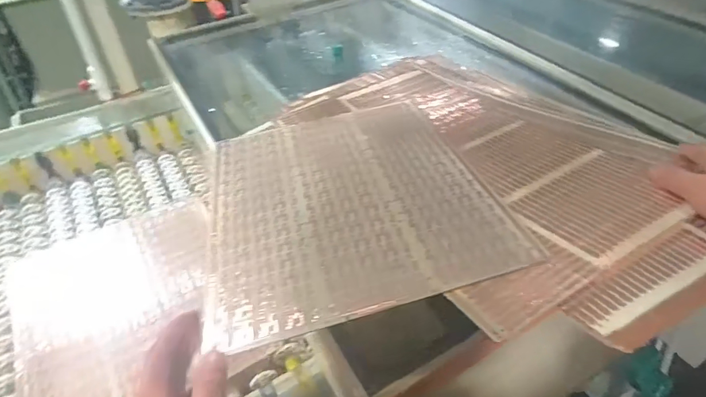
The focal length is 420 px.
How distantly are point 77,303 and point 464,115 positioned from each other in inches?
26.91

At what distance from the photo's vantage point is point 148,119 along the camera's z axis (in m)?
0.96

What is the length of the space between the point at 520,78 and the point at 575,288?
548 millimetres

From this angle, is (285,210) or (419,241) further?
(285,210)

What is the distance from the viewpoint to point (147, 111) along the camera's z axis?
3.482 feet

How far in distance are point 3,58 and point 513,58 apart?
81.24 inches

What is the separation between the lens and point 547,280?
382mm

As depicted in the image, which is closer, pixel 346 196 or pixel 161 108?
pixel 346 196

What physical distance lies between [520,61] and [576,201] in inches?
18.87

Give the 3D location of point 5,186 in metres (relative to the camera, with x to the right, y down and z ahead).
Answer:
(-0.718, -0.024, 0.874)

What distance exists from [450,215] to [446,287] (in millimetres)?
100

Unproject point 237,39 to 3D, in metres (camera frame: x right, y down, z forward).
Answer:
(-0.272, -0.374, 0.995)

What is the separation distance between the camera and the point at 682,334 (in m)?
0.66

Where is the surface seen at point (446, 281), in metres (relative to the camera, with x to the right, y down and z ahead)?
(0.088, 0.078, 0.397)

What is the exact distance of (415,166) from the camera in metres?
0.55

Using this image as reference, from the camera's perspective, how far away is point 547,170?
0.52m

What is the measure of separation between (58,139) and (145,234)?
38.4cm

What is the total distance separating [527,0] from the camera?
131.9cm

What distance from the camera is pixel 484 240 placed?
432 millimetres

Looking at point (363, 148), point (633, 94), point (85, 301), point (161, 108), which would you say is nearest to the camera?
point (363, 148)

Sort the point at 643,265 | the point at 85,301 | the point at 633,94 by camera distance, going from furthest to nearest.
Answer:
the point at 633,94 > the point at 85,301 > the point at 643,265

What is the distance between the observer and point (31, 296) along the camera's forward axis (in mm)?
693

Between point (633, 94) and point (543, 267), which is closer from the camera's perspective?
point (543, 267)
